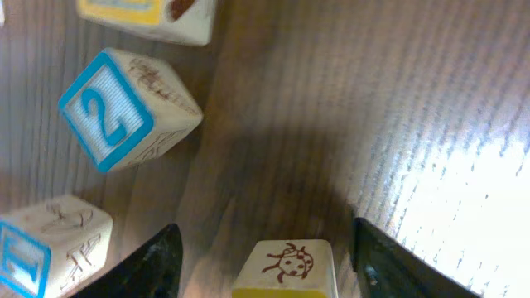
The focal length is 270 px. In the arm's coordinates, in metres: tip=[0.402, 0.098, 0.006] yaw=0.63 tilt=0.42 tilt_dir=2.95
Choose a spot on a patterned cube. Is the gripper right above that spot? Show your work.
Patterned cube: at (175, 21)
Where the gripper would land: (267, 237)
Offset right in the picture ≈ -0.026 m
Offset up in the picture ≈ 0.075 m
Picture right, in the arm's axes = (cos(yaw), sin(yaw)) = (cos(0.63), sin(0.63)) = (0.808, 0.589)
Picture up, in the arm's axes = (-sin(yaw), cos(yaw)) = (-0.589, 0.808)
Move = offset right × picture right + offset up × picture up = -0.026 × (0.808, 0.589) + 0.075 × (-0.589, 0.808) = (-0.065, 0.045) m
New position = tip + move = (0.402, 0.098) + (-0.065, 0.045) = (0.337, 0.143) m
Distance to move = √((-0.065)² + 0.045²) = 0.079 m
Lined up (within 0.02 m)? 0.079 ≥ 0.02, so no
